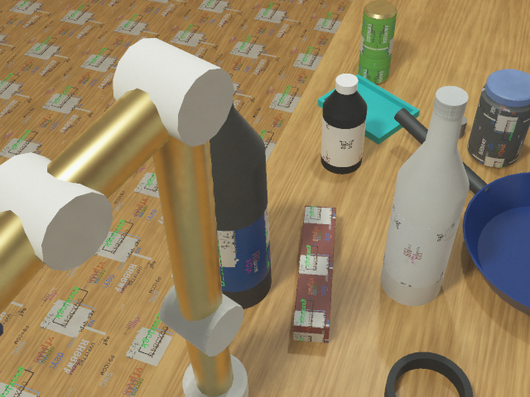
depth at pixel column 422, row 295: 79.0cm
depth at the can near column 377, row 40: 104.2cm
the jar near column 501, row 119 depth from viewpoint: 89.3cm
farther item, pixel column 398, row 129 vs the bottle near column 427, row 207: Pixel column 398, row 129
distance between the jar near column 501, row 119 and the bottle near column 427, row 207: 29.6cm
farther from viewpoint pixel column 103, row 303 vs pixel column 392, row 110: Pixel column 103, row 303
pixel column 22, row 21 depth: 242.7cm
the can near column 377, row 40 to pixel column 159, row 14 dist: 156.4cm
